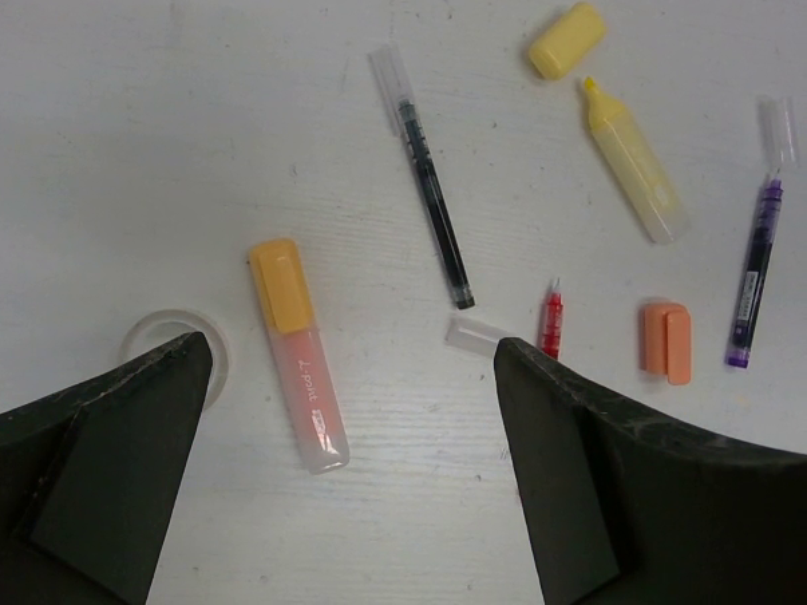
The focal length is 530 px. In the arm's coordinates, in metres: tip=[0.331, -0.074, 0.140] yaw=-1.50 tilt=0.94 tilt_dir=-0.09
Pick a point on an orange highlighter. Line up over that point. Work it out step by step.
Orange highlighter: pixel (299, 354)
Where the gripper would land: (311, 331)
Gap right in the image ≈ -0.006 m
Gap up in the image ≈ -0.012 m
Image right, in the arm's axes = (cos(yaw), sin(yaw)) = (cos(-1.50), sin(-1.50)) = (0.071, -0.997)
Image up, in the arm's axes = (-sin(yaw), cos(yaw)) = (0.997, 0.071)
Move = gap right × image right + gap up × image up = -0.006 × (0.071, -0.997) + (-0.012) × (0.997, 0.071) = (-0.012, 0.005) m
New position = tip + move = (0.331, -0.074) + (-0.012, 0.005) = (0.319, -0.069) m
Length of the move = √((-0.012)² + 0.005²) = 0.013 m
Lined up already (within 0.02 m)? 0.013 < 0.02, so yes
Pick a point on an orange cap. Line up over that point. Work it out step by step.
Orange cap: pixel (667, 341)
Where the gripper would land: (311, 331)
Gap right in the image ≈ 0.197 m
Gap up in the image ≈ -0.007 m
Image right, in the arm's axes = (cos(yaw), sin(yaw)) = (cos(-1.50), sin(-1.50)) = (0.071, -0.997)
Image up, in the arm's axes = (-sin(yaw), cos(yaw)) = (0.997, 0.071)
Move = gap right × image right + gap up × image up = 0.197 × (0.071, -0.997) + (-0.007) × (0.997, 0.071) = (0.007, -0.197) m
New position = tip + move = (0.331, -0.074) + (0.007, -0.197) = (0.338, -0.271) m
Length of the move = √(0.007² + (-0.197)²) = 0.197 m
Lined up already (within 0.02 m)? 0.197 ≥ 0.02, so no
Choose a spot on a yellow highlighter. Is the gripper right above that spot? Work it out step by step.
Yellow highlighter: pixel (633, 161)
Where the gripper would land: (311, 331)
Gap right in the image ≈ 0.177 m
Gap up in the image ≈ 0.094 m
Image right, in the arm's axes = (cos(yaw), sin(yaw)) = (cos(-1.50), sin(-1.50)) = (0.071, -0.997)
Image up, in the arm's axes = (-sin(yaw), cos(yaw)) = (0.997, 0.071)
Move = gap right × image right + gap up × image up = 0.177 × (0.071, -0.997) + 0.094 × (0.997, 0.071) = (0.106, -0.170) m
New position = tip + move = (0.331, -0.074) + (0.106, -0.170) = (0.437, -0.244) m
Length of the move = √(0.106² + (-0.170)²) = 0.200 m
Lined up (within 0.02 m)? 0.200 ≥ 0.02, so no
